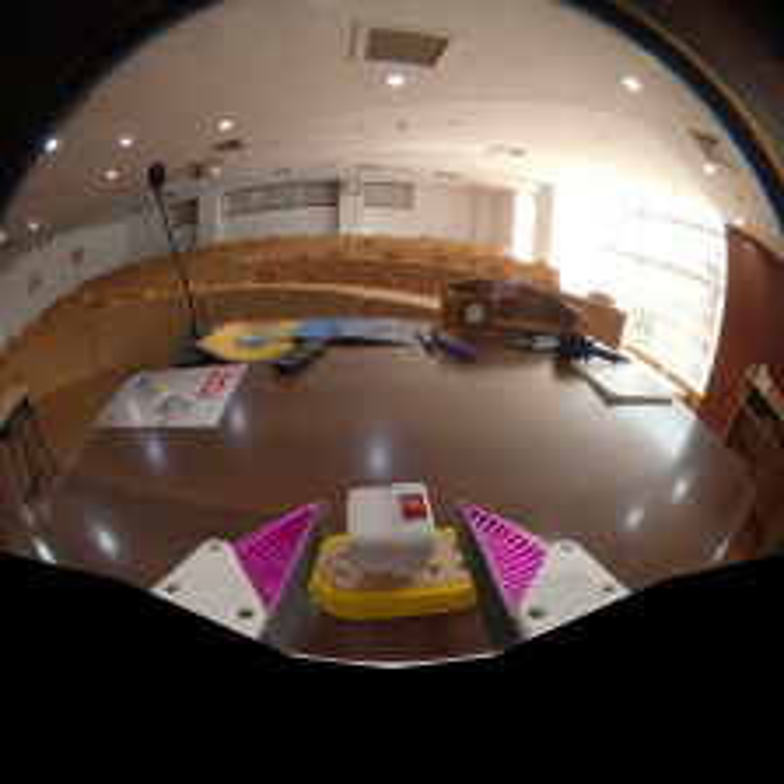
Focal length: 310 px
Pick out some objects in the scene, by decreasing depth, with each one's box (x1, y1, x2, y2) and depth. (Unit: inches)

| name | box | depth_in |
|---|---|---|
| blue booklet | [290, 318, 413, 343] | 28.6 |
| marker pen | [416, 326, 434, 354] | 27.9 |
| marker pen | [430, 326, 455, 350] | 27.6 |
| black handheld microphone | [556, 332, 630, 364] | 26.3 |
| yellow booklet | [200, 318, 301, 360] | 25.4 |
| marker pen | [452, 343, 469, 360] | 24.8 |
| black remote control | [270, 340, 326, 374] | 23.6 |
| white notebook | [570, 360, 682, 402] | 21.6 |
| black gooseneck microphone | [147, 161, 217, 368] | 21.2 |
| white printed poster | [91, 364, 248, 427] | 16.6 |

